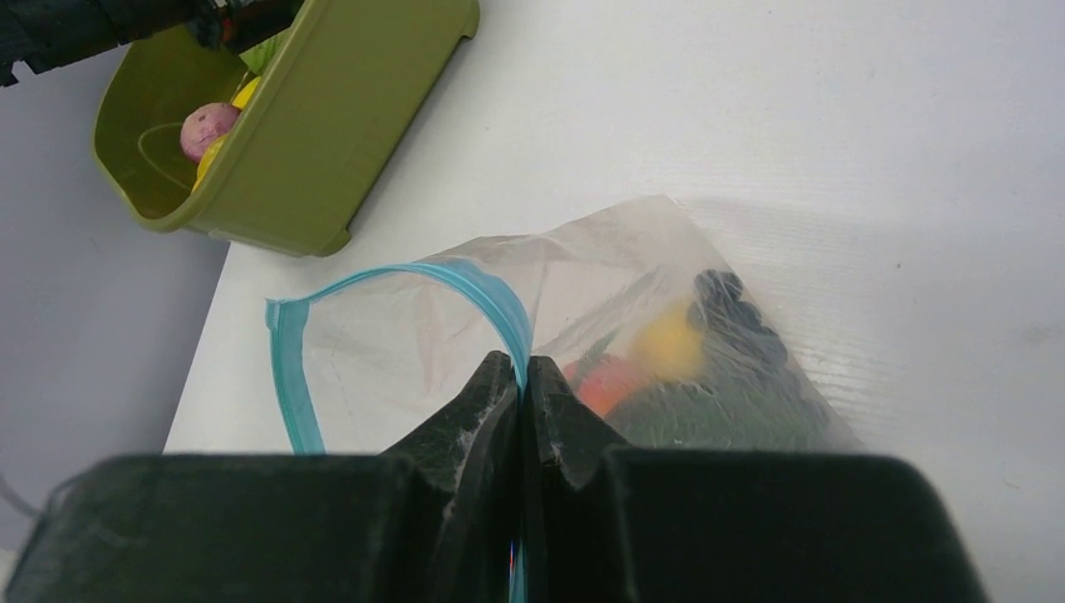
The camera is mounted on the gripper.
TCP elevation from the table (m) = 0.25
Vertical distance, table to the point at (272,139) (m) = 0.14
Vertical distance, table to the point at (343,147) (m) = 0.07
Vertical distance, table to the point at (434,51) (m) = 0.04
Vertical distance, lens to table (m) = 0.37
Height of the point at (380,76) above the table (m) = 0.08
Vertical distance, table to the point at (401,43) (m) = 0.07
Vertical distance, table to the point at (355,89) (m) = 0.09
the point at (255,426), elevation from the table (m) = 0.00
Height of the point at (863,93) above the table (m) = 0.00
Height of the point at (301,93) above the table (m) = 0.14
